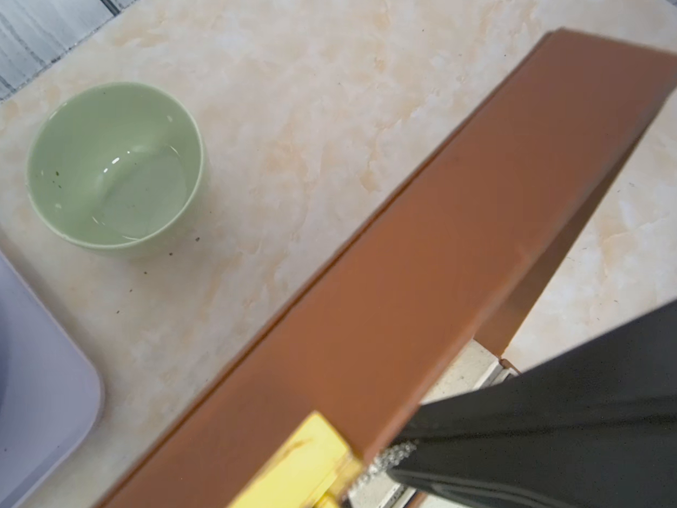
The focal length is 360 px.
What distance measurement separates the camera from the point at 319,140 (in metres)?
0.313

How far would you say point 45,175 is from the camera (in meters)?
0.216

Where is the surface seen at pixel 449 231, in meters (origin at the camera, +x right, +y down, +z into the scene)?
(0.022, -0.004, 0.077)

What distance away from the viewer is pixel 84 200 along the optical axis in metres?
0.246

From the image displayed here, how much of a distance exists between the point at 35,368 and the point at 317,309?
0.853ft

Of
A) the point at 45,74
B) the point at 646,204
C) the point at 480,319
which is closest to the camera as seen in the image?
the point at 480,319

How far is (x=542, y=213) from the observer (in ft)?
0.253

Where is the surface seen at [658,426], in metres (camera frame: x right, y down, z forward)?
(0.050, 0.025, 0.062)

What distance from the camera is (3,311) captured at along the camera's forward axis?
0.231 m

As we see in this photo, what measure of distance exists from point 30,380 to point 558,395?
11.63 inches

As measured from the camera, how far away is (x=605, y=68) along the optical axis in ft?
0.306

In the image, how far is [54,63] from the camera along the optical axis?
0.978 feet

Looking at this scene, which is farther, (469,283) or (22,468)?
(22,468)

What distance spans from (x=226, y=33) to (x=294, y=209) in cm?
17.6

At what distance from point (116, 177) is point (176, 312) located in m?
0.106

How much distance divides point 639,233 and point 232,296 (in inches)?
13.07

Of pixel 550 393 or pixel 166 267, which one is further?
pixel 166 267

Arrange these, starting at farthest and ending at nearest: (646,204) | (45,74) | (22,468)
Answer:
(646,204), (45,74), (22,468)

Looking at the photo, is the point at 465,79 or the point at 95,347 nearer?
the point at 95,347

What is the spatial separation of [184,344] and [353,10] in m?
0.324

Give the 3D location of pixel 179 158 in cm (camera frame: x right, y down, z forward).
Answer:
(-12.1, -6.7, 26.6)

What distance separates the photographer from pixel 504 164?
8.4 centimetres

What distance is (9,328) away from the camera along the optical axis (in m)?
0.228
